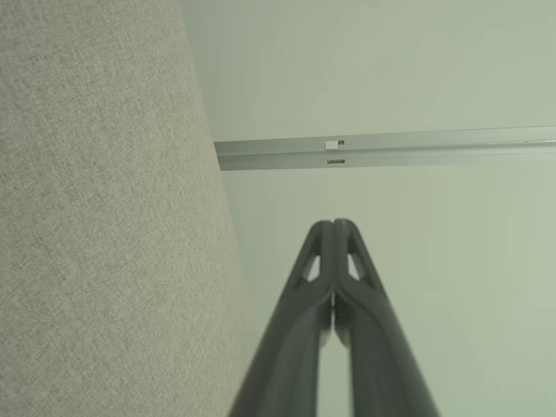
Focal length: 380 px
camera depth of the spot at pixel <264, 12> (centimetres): 62.5
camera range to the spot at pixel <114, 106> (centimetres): 24.2
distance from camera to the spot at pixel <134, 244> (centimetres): 25.8
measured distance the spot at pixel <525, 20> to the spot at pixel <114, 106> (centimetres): 63.4
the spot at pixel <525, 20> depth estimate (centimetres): 56.1
